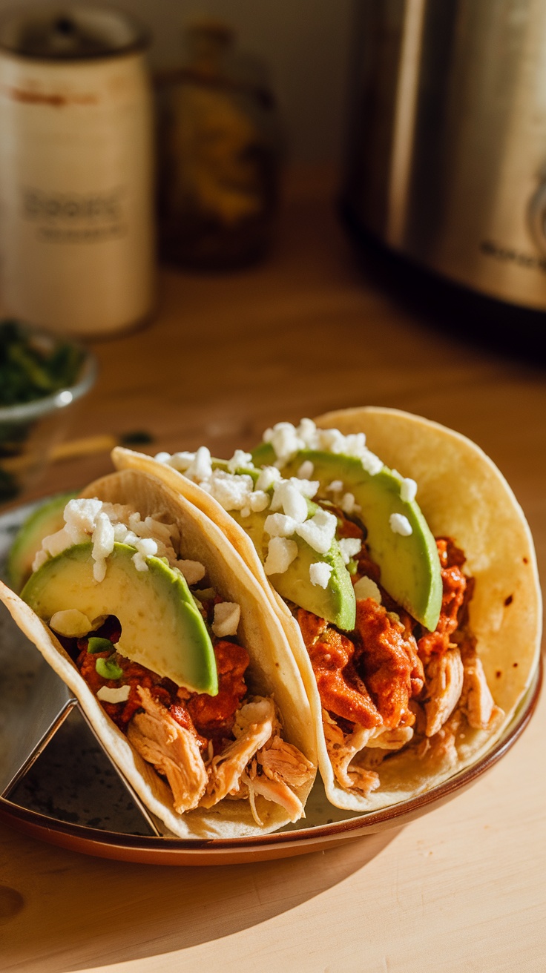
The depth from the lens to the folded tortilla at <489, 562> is 20.7 inches.
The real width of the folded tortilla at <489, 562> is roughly 3.7 inches.
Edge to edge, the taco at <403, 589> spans 3.5 inches.
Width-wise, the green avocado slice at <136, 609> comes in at 1.2 inches.
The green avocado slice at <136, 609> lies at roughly 17.9 inches from the camera.
